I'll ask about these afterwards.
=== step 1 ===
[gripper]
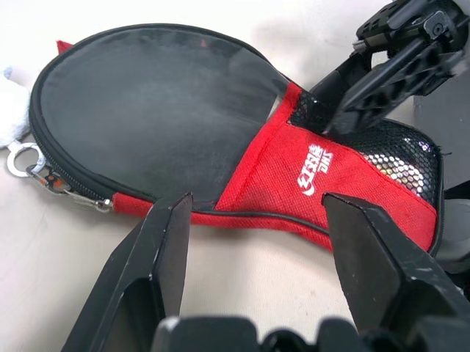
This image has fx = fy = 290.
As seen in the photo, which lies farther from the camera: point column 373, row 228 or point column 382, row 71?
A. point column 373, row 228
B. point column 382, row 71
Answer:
B
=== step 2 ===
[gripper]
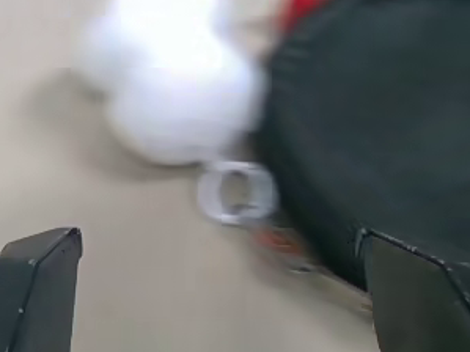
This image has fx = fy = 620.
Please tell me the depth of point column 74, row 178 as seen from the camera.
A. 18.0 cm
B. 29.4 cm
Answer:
A
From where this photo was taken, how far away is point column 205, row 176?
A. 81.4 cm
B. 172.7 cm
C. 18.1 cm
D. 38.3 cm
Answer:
C
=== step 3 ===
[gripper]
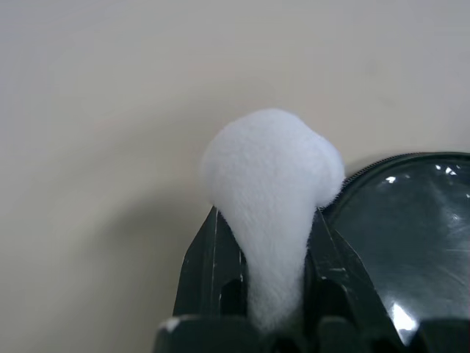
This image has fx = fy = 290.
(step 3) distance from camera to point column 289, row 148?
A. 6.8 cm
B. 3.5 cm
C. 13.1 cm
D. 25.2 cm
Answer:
A
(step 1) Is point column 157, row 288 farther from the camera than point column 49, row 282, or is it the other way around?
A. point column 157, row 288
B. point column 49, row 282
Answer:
B
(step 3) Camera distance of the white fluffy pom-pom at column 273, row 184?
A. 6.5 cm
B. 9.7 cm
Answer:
A
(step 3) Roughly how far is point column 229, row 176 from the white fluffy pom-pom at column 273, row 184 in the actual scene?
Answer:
1.1 cm.
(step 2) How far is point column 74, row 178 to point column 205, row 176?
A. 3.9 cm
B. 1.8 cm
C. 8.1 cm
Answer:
A
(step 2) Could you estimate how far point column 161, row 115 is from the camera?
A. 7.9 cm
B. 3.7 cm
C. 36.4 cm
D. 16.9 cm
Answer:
D
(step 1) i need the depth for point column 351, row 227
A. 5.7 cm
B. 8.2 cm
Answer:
B
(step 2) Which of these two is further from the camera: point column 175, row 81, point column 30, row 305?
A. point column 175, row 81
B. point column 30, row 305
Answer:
A
